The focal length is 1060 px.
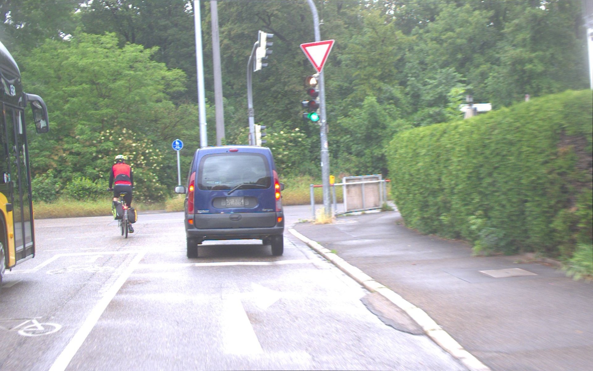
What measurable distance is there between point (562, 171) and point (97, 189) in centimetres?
3098

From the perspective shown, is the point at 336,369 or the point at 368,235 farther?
the point at 368,235

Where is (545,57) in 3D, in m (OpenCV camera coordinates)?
(11.35, -5.55, 47.80)

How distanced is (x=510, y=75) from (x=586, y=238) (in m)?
39.3

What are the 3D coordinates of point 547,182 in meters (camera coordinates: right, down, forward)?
(3.10, 0.01, 12.99)

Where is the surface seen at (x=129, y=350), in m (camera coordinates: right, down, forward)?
(-1.36, 1.38, 8.75)

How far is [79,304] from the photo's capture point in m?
12.0

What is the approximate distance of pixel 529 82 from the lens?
1894 inches

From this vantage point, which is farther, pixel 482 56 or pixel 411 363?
pixel 482 56

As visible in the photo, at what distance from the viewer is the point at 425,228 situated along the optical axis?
2001 centimetres

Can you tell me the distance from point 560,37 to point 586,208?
37.8m

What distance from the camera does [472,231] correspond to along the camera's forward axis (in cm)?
1634

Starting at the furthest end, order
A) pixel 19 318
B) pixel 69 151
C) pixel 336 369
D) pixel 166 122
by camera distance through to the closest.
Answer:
pixel 166 122 > pixel 69 151 > pixel 19 318 > pixel 336 369

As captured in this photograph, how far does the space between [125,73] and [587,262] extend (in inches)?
1442

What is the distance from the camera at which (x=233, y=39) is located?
50.9 meters

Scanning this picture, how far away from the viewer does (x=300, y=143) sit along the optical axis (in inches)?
1964

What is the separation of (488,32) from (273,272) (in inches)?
1683

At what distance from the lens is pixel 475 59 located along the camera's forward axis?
5726cm

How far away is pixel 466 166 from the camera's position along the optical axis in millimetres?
15817

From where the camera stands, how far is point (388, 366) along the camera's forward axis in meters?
8.14

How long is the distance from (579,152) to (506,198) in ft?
6.54

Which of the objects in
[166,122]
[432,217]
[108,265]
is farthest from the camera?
[166,122]
